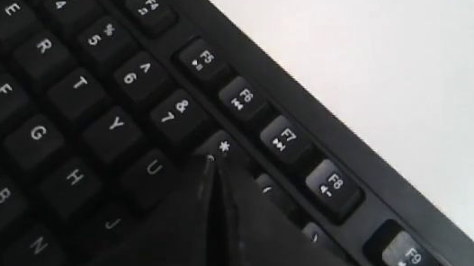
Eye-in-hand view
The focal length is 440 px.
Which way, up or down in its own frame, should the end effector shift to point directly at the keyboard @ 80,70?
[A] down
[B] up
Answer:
B
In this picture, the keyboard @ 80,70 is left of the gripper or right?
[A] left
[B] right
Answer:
A
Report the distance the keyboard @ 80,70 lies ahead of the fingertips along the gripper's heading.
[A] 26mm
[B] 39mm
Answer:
B
